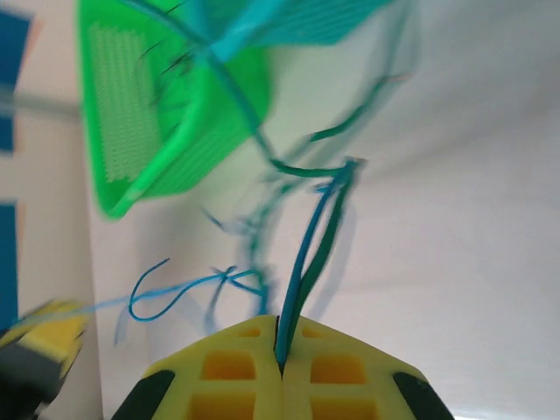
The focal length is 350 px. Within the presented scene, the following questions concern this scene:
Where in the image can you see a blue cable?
(306,241)

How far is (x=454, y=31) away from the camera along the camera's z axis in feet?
0.662

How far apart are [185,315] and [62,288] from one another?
1.533 feet

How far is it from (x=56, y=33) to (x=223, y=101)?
571 millimetres

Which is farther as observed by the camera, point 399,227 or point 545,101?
point 399,227

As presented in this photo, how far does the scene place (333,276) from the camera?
0.267m

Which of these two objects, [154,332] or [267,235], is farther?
[154,332]

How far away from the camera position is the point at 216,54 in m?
0.204

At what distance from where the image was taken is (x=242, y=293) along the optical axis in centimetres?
35.1

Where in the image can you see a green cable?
(331, 236)

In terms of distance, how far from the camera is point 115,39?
483 millimetres

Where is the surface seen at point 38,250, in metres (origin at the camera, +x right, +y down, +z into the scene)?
(-0.517, 0.088, 0.735)

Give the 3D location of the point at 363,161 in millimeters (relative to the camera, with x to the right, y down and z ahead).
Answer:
(61, -35, 248)

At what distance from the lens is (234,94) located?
10.77 inches

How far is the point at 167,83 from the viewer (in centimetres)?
47.0

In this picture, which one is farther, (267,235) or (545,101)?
(267,235)

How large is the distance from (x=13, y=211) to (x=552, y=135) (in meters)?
0.897

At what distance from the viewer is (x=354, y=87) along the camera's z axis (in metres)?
0.253

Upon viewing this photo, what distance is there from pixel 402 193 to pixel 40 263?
2.586ft
